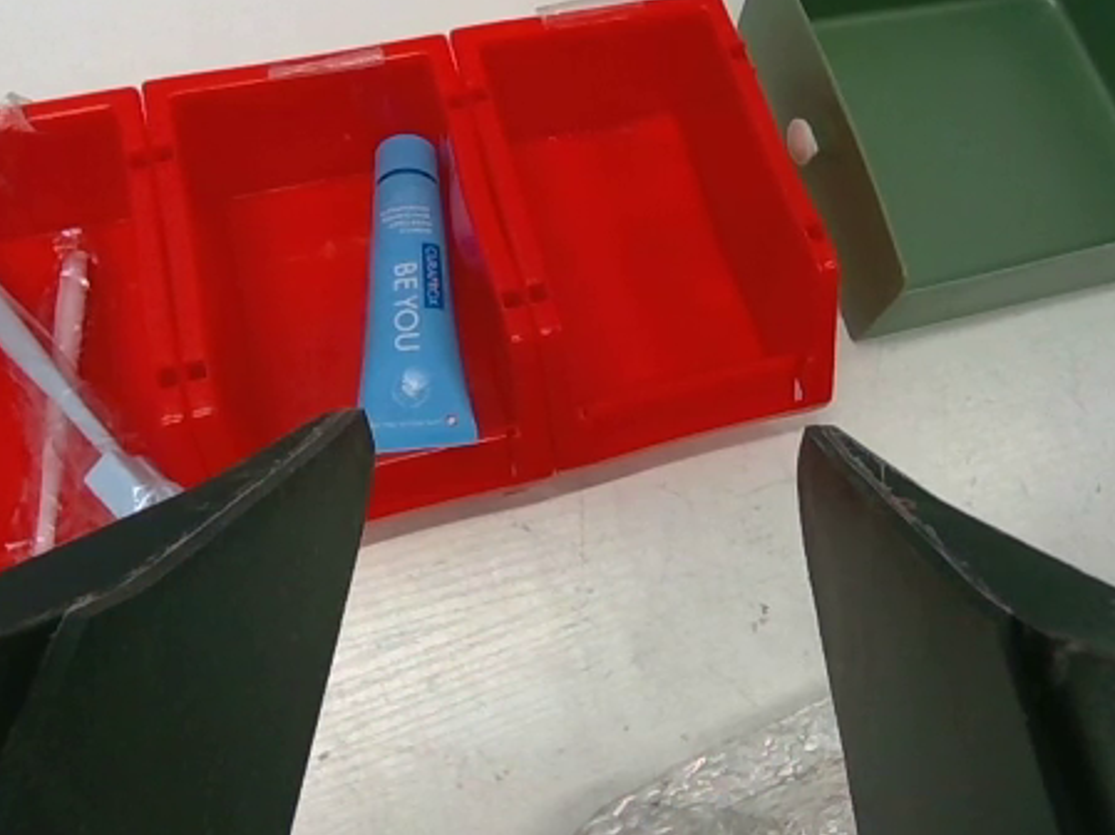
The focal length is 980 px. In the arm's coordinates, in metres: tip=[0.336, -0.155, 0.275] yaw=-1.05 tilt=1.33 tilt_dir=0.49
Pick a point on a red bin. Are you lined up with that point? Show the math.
Red bin: at (644, 391)
Spot straight below the gripper: (520, 653)
Gap right in the picture ≈ 0.042 m
Gap up in the picture ≈ 0.093 m
Picture right, in the arm's axes = (cos(yaw), sin(yaw)) = (cos(-1.05), sin(-1.05)) = (0.498, -0.867)
Picture up, in the arm's axes = (-sin(yaw), cos(yaw)) = (0.867, 0.498)
Move = gap right × picture right + gap up × picture up = 0.042 × (0.498, -0.867) + 0.093 × (0.867, 0.498) = (0.102, 0.010) m
New position = tip + move = (0.336, -0.155) + (0.102, 0.010) = (0.438, -0.145) m
Length of the move = √(0.102² + 0.010²) = 0.102 m
Lined up (within 0.02 m)? 0.102 ≥ 0.02, so no
